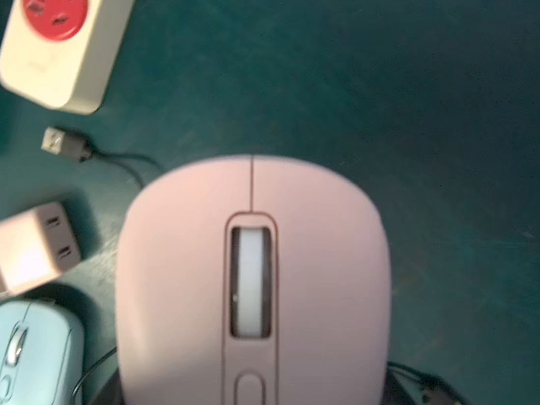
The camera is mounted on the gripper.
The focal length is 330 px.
Question: How far is the spot at (22, 111) from where the picture was taken in centimetres? Number only.
Answer: 19.4

Question: How far is the pink mouse at (251, 302) from where the picture was taken in centimetres? Number only.
Answer: 6.5

Question: How far is the spot at (435, 147) from where the picture was taken in centimetres? Number only.
Answer: 18.7

